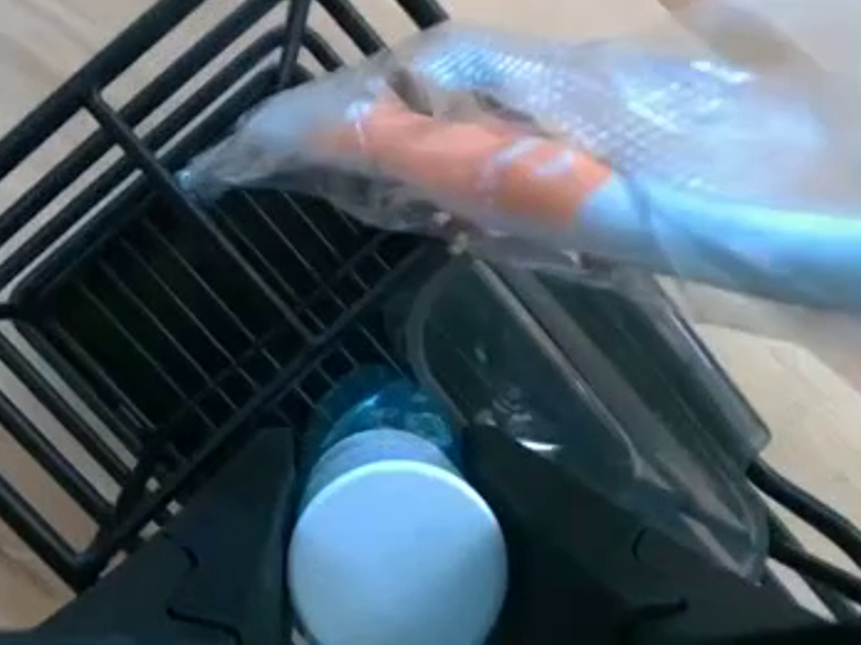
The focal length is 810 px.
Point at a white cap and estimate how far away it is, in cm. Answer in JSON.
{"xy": [397, 544], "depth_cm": 8.0}
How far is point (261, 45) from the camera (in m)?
0.175
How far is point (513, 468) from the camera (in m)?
0.090
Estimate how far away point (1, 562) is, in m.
0.183
